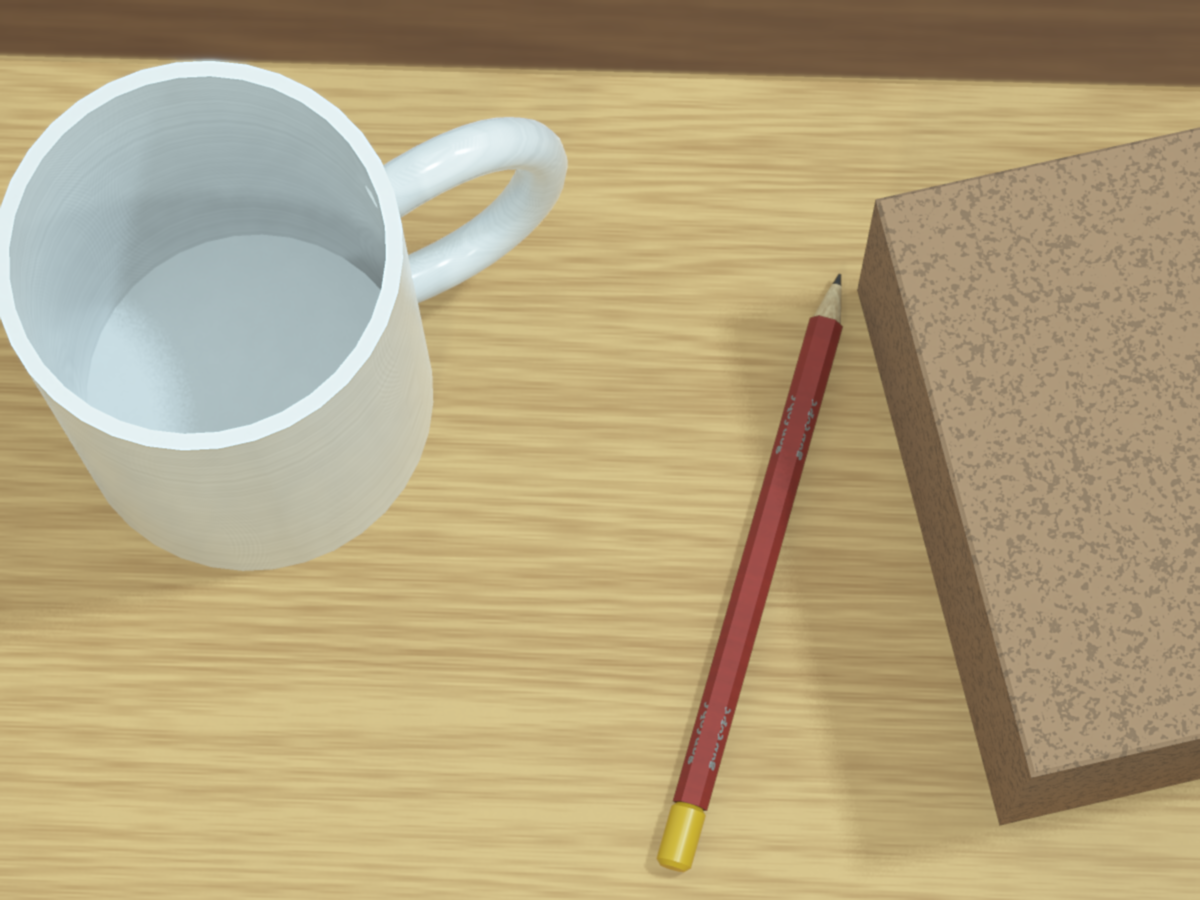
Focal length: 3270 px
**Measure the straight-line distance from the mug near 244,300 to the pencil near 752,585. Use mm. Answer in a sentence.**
The mug near 244,300 and the pencil near 752,585 are 121 millimetres apart.

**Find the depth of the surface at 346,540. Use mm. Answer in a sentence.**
The surface at 346,540 is at a depth of 667 millimetres.

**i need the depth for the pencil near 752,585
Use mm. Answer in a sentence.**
The pencil near 752,585 sits 659 millimetres from the camera.

